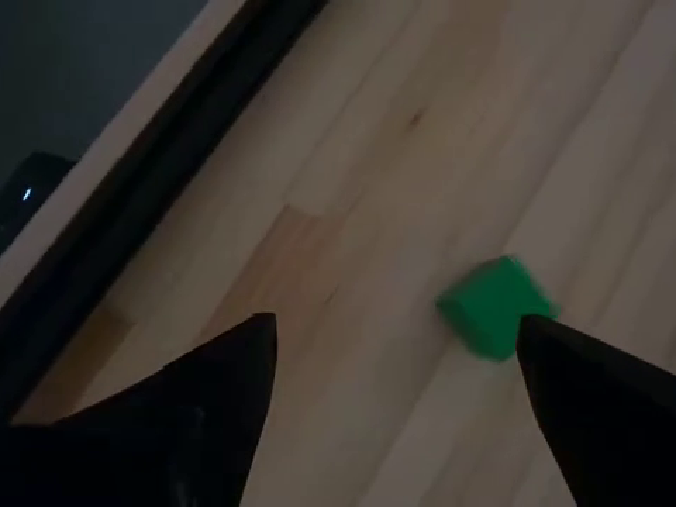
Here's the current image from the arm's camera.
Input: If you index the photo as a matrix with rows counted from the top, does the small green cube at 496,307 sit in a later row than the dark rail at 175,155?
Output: yes
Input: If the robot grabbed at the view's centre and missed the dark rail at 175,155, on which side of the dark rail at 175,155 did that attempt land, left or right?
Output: right
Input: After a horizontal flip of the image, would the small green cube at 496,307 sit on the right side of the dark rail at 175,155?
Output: no
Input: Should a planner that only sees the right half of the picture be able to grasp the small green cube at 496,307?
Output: yes
